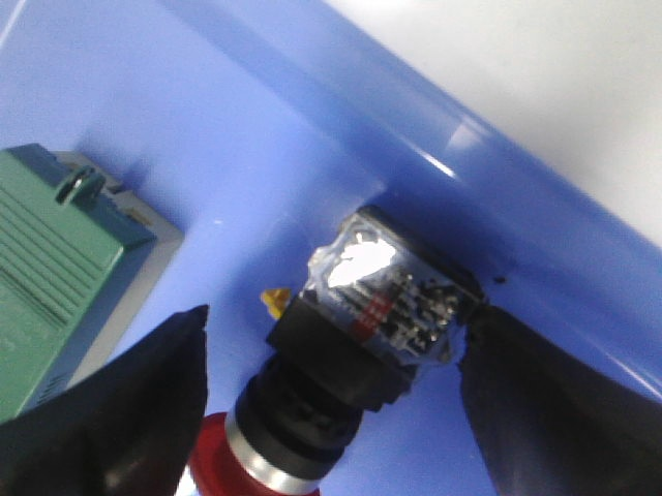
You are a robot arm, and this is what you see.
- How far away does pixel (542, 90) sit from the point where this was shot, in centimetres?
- The camera is 13.1 centimetres from pixel (542, 90).
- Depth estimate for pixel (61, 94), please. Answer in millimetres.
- Somewhere near 159 millimetres.
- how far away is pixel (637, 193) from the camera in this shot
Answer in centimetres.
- 12.8 centimetres, roughly.
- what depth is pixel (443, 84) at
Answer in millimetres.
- Around 136 millimetres.
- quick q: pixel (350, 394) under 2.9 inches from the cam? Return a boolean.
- false
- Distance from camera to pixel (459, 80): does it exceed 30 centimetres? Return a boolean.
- false
